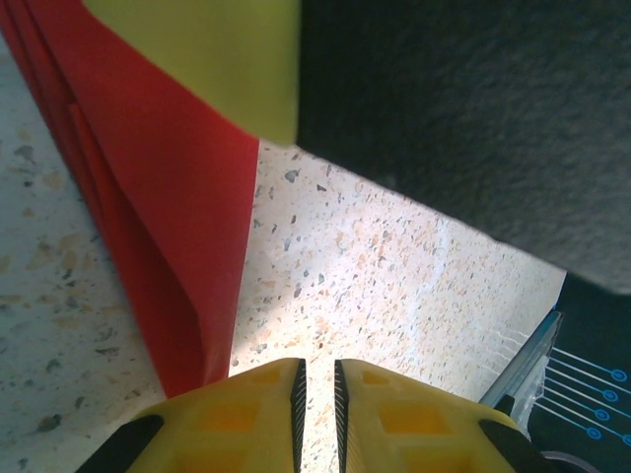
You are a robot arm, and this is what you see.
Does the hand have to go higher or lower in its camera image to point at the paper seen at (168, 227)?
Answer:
Up
